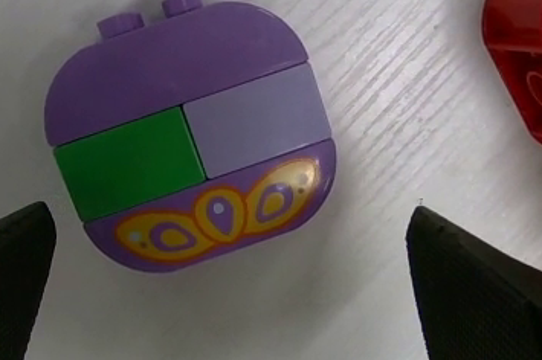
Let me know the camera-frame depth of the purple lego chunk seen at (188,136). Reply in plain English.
The depth is 14.1 centimeters.
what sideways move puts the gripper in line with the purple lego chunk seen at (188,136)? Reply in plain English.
0.9 centimeters to the left.
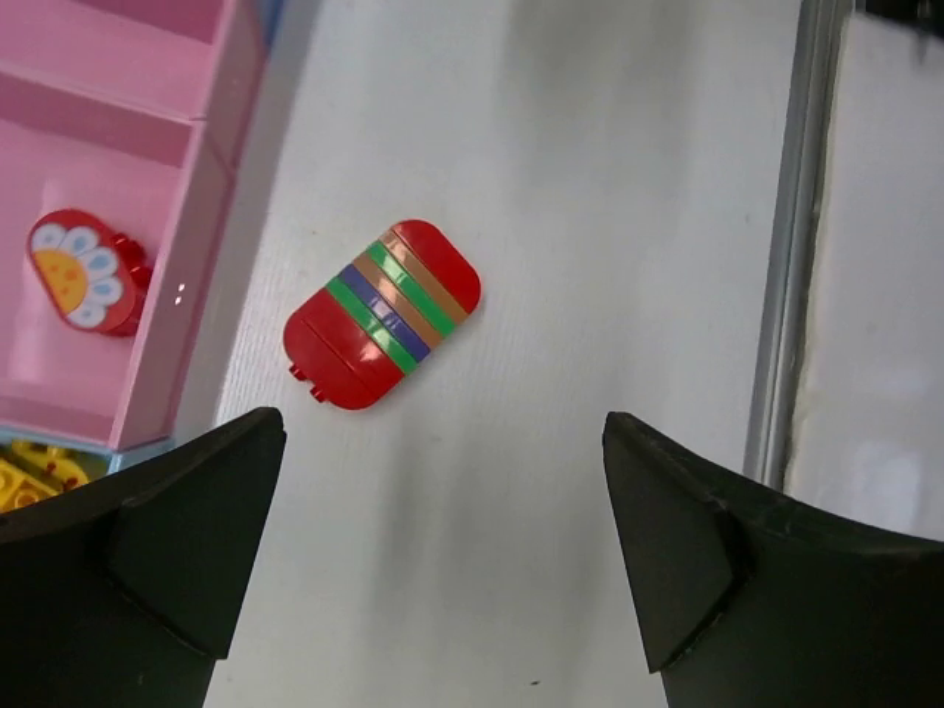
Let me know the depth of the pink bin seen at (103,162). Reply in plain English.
The depth is 31.6 centimeters.
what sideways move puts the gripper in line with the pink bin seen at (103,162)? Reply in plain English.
19.3 centimeters to the left.
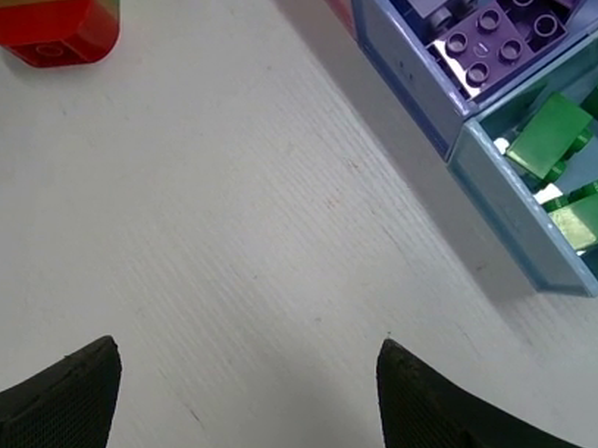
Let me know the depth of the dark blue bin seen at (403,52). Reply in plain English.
The depth is 21.9 centimeters.
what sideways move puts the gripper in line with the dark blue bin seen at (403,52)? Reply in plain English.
5.6 centimeters to the right.
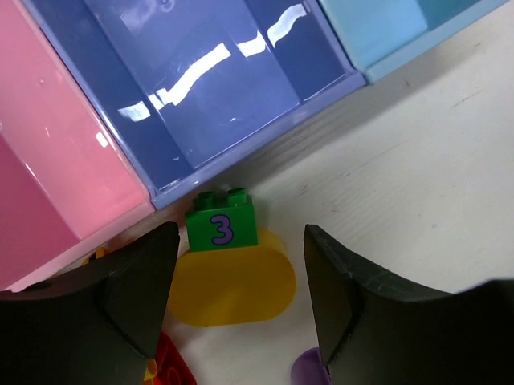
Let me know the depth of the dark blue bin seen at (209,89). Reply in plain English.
The depth is 16.2 centimeters.
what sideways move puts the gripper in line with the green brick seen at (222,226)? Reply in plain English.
0.8 centimeters to the left.
